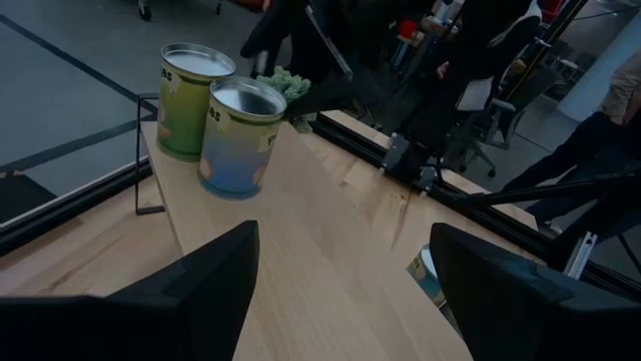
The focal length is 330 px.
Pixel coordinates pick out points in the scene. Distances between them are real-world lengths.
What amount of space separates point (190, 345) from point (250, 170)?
0.258 metres

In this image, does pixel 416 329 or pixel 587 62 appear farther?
pixel 587 62

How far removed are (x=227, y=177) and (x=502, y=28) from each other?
0.489 meters

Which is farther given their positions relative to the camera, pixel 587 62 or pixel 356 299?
pixel 587 62

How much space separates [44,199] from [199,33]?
8.223 feet

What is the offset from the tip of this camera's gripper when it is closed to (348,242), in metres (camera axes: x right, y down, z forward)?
(0.016, 0.042, 0.228)

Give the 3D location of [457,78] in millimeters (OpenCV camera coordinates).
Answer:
(245, -191, 586)

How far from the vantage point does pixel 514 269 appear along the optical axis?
0.072m

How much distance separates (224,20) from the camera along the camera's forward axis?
3.834 metres

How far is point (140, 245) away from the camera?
1.336 feet

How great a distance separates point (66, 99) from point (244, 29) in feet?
7.983

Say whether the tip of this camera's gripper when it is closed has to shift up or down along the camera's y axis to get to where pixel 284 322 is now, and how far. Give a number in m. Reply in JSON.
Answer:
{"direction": "down", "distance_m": 0.087}

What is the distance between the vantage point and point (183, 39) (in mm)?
3050

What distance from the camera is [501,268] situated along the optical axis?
73 millimetres

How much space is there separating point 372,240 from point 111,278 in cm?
29.7

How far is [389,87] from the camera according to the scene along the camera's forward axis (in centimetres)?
28.5

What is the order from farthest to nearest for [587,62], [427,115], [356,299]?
1. [587,62]
2. [427,115]
3. [356,299]

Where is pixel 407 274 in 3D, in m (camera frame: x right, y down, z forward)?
(0.087, 0.093, 0.332)

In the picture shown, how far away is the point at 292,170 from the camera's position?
39.5 cm

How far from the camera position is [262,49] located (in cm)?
34.4

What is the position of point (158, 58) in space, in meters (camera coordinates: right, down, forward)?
(-1.339, -1.020, 2.629)

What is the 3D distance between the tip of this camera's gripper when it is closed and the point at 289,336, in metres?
0.164

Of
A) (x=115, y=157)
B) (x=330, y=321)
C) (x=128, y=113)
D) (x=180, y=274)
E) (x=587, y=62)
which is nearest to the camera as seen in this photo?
(x=180, y=274)

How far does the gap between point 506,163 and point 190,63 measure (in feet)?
11.277

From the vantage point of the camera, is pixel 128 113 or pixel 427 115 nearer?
pixel 427 115

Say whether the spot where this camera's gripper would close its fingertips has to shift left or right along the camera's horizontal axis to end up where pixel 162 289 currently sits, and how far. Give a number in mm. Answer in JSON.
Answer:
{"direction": "left", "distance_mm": 40}

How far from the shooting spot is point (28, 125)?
5.393 ft
